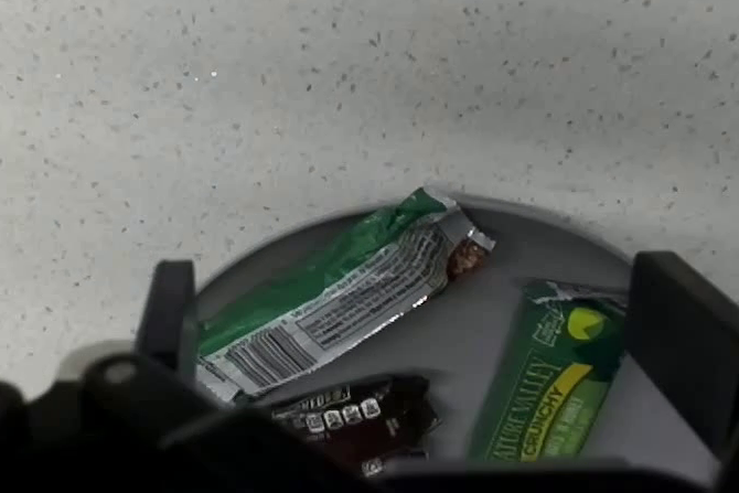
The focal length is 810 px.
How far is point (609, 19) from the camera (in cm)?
29.1
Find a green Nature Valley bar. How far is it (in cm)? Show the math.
Position in the image: (547, 382)
Edge pixels: (501, 361), (606, 398)
Size in the image = √((606 − 501)² + (398 − 361)²) = 111 px
Physical size ≈ 4.4 cm
Distance from the camera = focal length × physical size / size in the image = 810 × 4.4 / 111 = 32.1 cm
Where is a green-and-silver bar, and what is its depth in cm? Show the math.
Position in the image: (336, 296)
Edge pixels: (312, 256), (365, 340)
Size in the image = √((365 − 312)² + (340 − 256)²) = 99 px
Physical size ≈ 4.1 cm
Distance from the camera = focal length × physical size / size in the image = 810 × 4.1 / 99 = 33.5 cm
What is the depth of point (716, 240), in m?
0.323
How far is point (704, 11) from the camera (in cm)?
28.7
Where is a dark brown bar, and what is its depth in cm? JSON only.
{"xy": [359, 422], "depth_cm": 35.6}
